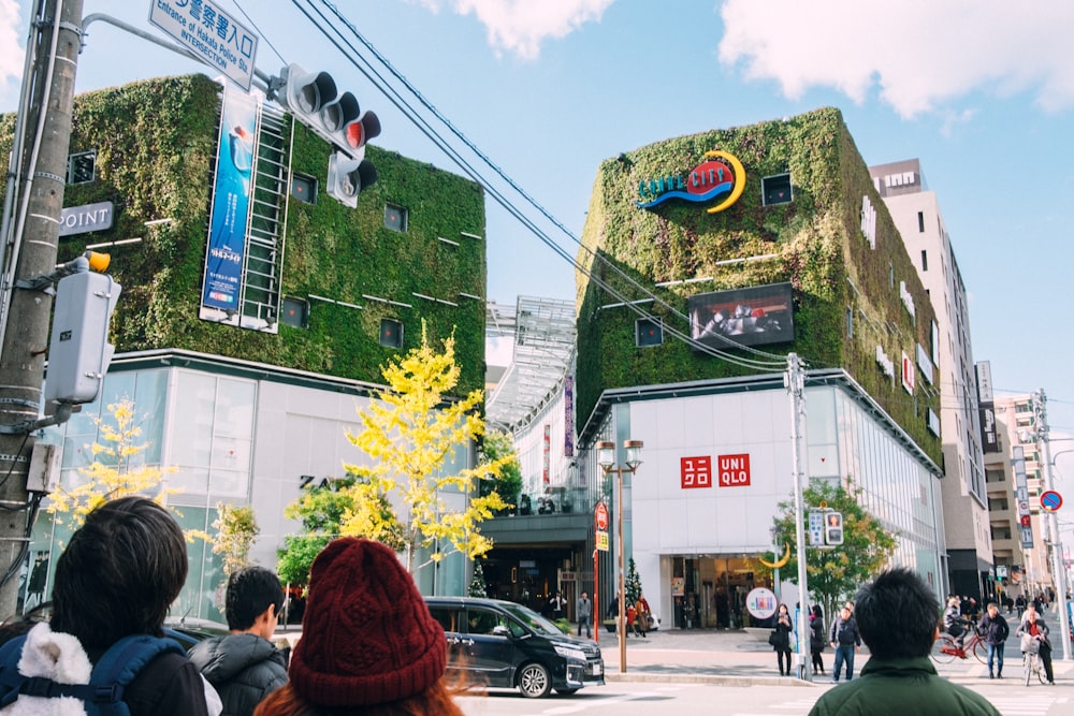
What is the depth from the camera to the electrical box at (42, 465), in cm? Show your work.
Opposite edges: (48, 443), (41, 494)
Real span across the line of sight ≈ 35.3 cm
Apparent span = √((48 − 41)² + (494 − 443)²) = 51 px
Focal length ≈ 940 px
Depth = focal length × real span / apparent span = 940 × 35.3 / 51 = 650.6 cm
